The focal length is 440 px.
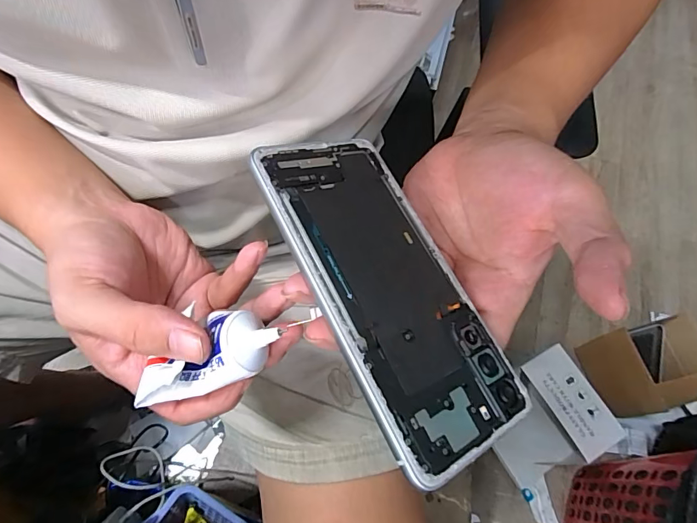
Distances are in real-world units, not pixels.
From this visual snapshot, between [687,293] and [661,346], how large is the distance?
0.744 ft

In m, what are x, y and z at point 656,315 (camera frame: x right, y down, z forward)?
(0.664, 0.116, 0.964)

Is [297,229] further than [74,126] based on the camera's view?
No

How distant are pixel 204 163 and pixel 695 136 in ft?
4.487

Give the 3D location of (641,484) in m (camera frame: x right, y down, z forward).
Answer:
(0.405, 0.309, 0.617)

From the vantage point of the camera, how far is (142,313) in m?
0.194

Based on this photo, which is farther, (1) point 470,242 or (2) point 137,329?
(1) point 470,242

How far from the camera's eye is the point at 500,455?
2.718 ft

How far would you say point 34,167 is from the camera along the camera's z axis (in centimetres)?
25.9

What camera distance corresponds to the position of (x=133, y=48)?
0.227 metres

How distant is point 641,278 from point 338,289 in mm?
1062

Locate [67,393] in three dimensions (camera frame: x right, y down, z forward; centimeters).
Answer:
(-45.2, 21.2, 68.9)

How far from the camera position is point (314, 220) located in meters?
0.187

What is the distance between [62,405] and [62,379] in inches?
1.62

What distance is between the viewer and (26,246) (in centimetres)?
38.6

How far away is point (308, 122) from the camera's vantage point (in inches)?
10.16

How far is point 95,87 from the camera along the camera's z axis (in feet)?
0.832

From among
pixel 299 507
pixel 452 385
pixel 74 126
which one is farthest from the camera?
pixel 299 507

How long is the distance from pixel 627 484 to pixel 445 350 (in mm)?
651

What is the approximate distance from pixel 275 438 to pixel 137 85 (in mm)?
272

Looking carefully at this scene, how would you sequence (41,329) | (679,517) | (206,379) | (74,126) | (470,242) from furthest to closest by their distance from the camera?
(679,517), (41,329), (74,126), (470,242), (206,379)

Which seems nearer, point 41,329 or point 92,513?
point 41,329

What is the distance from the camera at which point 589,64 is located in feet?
0.928
